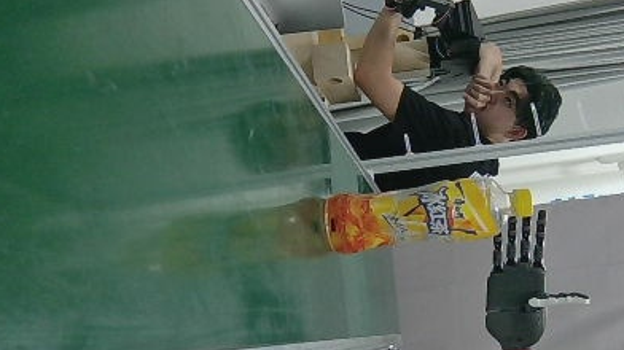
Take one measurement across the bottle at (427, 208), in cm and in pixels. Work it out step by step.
True size ~ 6.1 cm
Endpoints: (424, 186), (432, 239)
Apparent size = sqrt((432 - 424)**2 + (239 - 186)**2) = 54 px
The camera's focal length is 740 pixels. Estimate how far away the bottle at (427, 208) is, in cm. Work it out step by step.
Depth = focal length * true size / apparent size = 740 * 6.1 / 54 = 83.6 cm
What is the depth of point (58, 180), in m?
0.245
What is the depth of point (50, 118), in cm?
24.6
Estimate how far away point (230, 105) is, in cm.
46.3
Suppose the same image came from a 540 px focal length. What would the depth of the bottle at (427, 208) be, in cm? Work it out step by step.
Depth = focal length * true size / apparent size = 540 * 6.1 / 54 = 61.0 cm
